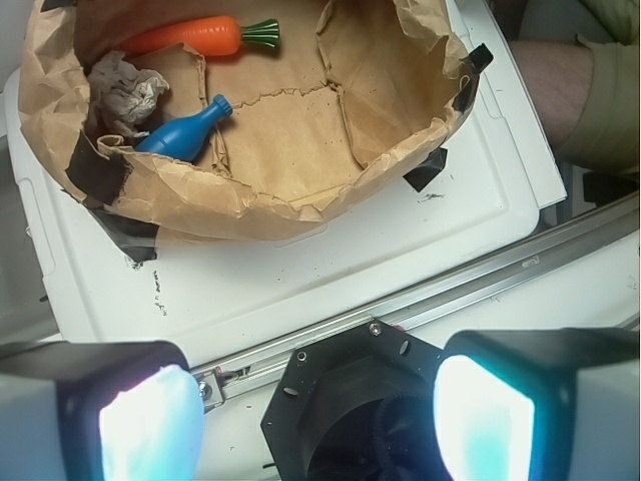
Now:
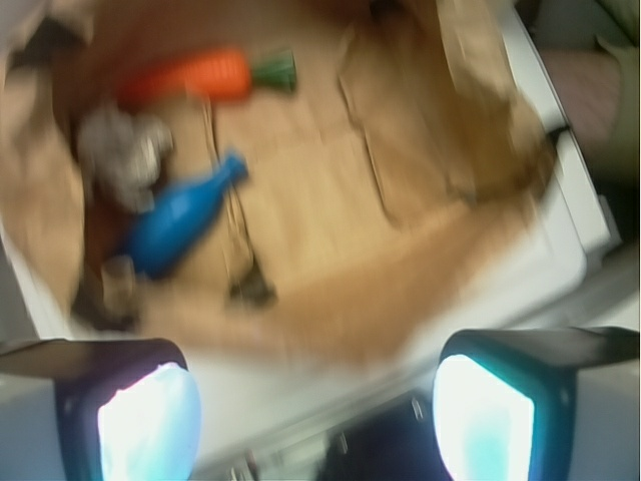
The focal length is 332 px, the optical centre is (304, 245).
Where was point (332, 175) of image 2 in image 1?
[308, 127]
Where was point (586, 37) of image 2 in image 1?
[569, 36]
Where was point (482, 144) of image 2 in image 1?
[434, 91]
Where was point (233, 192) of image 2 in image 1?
[220, 136]
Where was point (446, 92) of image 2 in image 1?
[411, 58]
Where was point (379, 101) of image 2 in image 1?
[352, 65]
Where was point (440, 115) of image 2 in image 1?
[406, 78]
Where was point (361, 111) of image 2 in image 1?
[336, 73]
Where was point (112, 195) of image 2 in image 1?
[114, 127]
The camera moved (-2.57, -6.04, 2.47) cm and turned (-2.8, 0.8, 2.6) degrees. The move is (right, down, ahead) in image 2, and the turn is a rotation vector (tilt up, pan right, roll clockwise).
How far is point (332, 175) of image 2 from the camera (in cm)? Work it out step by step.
Same point in image 1: (308, 127)
Lens distortion: small
With the camera's turn undone = (308, 127) rotated by (2.8, -0.8, -2.6) degrees = (298, 108)
Shift in y = 108 − 175 = -67 px
Pixels from centre = 108 − 245 = -137 px
Depth = (focal length × move down − pixels from centre × move ahead) ÷ shift = (332 × (-6.04) − (-137) × 2.47) ÷ (-67) = (-2005.28 − (-338.39)) ÷ (-67) = -1666.89 ÷ (-67) = 24.9 cm
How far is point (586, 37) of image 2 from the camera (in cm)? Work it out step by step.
Same point in image 1: (569, 36)
Lens distortion: too large to triangulate
Depth by eye ≈ 40.9 cm
